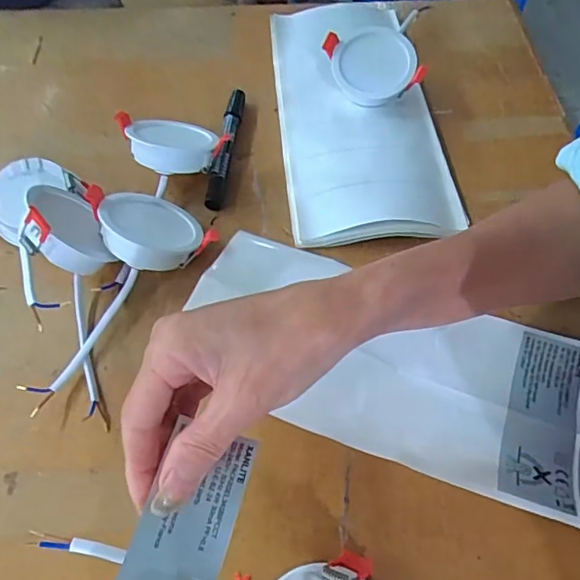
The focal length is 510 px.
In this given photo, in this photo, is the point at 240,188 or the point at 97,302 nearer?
the point at 97,302

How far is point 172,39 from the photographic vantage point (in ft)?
1.806

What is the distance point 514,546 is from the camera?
28.2 cm

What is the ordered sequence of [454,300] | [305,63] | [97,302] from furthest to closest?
[305,63]
[97,302]
[454,300]

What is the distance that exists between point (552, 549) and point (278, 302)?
0.680 feet

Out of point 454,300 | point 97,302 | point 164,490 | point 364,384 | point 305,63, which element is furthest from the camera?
point 305,63

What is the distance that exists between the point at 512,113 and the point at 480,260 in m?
0.277

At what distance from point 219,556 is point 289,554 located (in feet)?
0.247

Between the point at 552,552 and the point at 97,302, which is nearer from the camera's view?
the point at 552,552

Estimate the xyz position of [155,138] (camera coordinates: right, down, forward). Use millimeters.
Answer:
(-105, -118, 402)

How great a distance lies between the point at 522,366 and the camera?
33.6cm

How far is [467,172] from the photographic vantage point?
435 mm

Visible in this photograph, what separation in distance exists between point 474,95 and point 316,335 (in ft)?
1.253

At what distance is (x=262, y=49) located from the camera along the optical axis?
0.534 meters

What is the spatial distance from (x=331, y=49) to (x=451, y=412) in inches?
13.01

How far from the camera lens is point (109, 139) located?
0.465 m

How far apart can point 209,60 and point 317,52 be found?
0.112 meters

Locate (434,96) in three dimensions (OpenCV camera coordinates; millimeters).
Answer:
(138, -185, 491)

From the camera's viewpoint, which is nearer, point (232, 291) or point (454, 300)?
point (454, 300)

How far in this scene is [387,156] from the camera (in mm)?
424

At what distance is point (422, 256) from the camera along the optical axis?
0.256 m

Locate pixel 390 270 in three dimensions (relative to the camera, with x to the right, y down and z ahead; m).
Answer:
(0.048, -0.009, 0.242)

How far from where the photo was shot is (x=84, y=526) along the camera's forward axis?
0.952 feet
